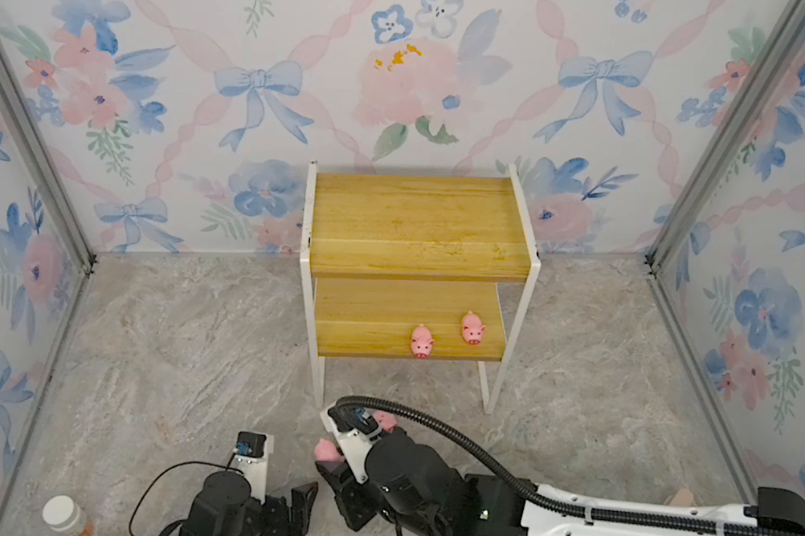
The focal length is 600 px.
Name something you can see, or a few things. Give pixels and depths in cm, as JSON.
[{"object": "pink toy pig", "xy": [473, 326], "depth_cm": 88.4}, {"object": "wooden two-tier white-frame shelf", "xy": [401, 266], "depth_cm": 75.9}, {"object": "white capped pill bottle", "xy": [63, 513], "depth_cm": 81.9}]
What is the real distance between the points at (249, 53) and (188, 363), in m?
0.527
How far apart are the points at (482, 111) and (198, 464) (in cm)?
72.5
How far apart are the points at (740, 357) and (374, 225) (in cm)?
70.5
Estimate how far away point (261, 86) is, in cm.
98.1
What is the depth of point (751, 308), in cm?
99.1
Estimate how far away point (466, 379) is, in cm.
104.6
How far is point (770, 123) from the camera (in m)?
0.947
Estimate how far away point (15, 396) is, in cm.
102.2
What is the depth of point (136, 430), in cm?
98.5
